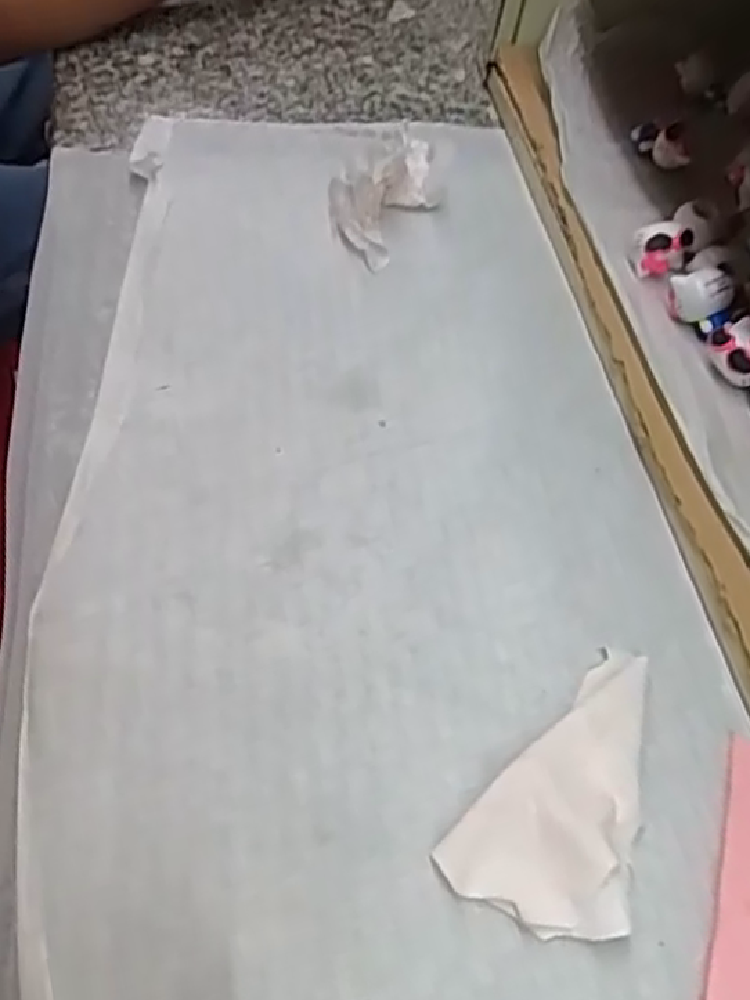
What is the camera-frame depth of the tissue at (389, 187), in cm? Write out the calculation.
Opposite edges: (430, 143), (339, 238)
Actual size parallel to the image plane ≈ 6.4 cm
Apparent size = √((430 - 339)² + (238 - 143)²) = 132 px
Focal length ≈ 900 px
Depth = focal length · actual size / apparent size = 900 · 6.4 / 132 = 43.6 cm
